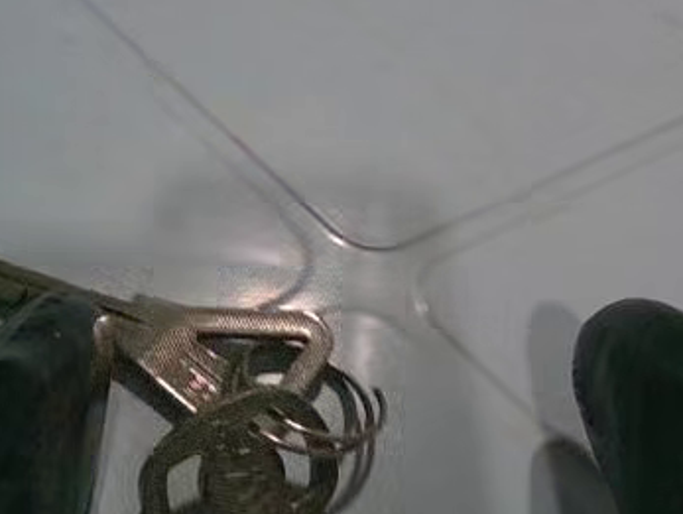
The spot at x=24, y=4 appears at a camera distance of 15.2cm.
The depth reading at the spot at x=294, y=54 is 15.7cm.
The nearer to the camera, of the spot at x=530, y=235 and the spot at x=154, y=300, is the spot at x=154, y=300.
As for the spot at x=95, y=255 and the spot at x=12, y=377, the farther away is the spot at x=95, y=255.
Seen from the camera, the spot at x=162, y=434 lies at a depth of 10.2cm.
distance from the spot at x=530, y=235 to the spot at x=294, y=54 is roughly 5.8cm
